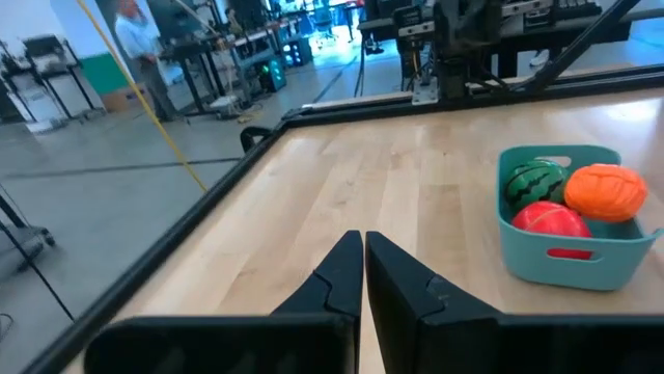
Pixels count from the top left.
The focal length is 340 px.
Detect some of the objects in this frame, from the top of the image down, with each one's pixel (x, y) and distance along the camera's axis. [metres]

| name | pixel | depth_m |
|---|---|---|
| black computer monitor | [171, 20] | 3.570 |
| black computer monitor | [40, 46] | 4.679 |
| standing desk | [200, 55] | 3.876 |
| standing desk | [242, 65] | 4.039 |
| cardboard box | [125, 99] | 5.382 |
| green toy watermelon | [533, 181] | 0.312 |
| standing desk | [425, 182] | 0.451 |
| orange toy pumpkin | [609, 193] | 0.262 |
| red plastic ball | [542, 217] | 0.270 |
| teal plastic basket | [618, 249] | 0.229 |

